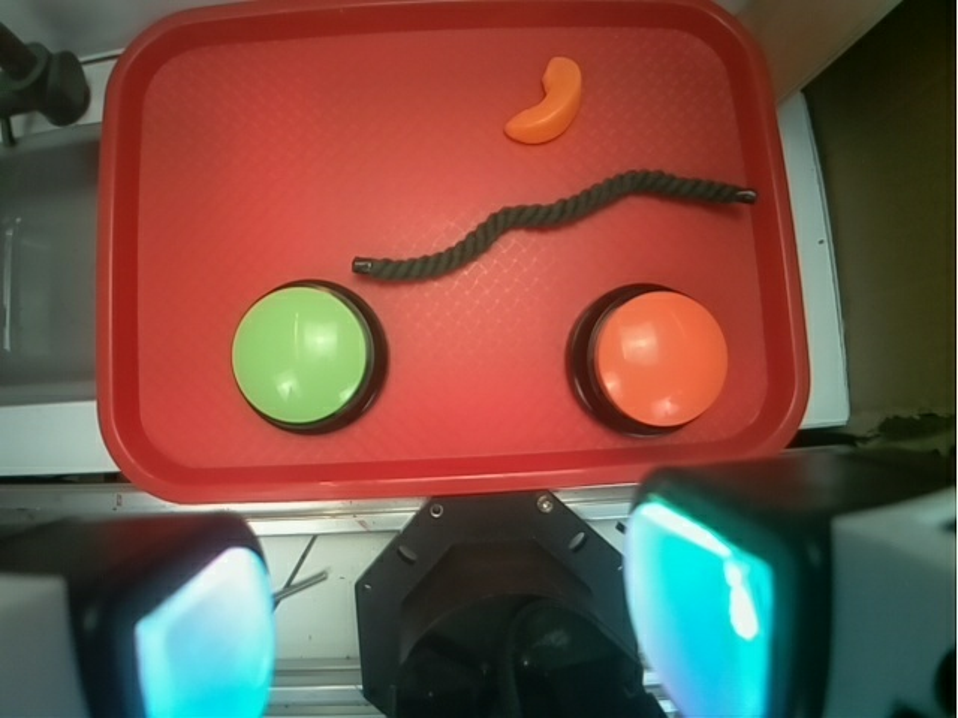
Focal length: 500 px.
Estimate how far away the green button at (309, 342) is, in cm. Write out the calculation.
Physical size ≈ 7.1 cm
Edge pixels: (257, 409), (343, 299)
Size in pixels = √((343 − 257)² + (409 − 299)²) = 140 px
Distance = focal length × physical size ÷ size in pixels = 500 × 7.1 ÷ 140 = 25.4 cm
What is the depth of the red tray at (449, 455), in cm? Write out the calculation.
Physical size ≈ 40.9 cm
Edge pixels: (99, 256), (793, 232)
Size in pixels = √((793 − 99)² + (256 − 232)²) = 694 px
Distance = focal length × physical size ÷ size in pixels = 500 × 40.9 ÷ 694 = 29.5 cm
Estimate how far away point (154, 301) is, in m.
0.287
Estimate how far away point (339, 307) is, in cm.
25.5
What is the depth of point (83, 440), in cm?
28.5
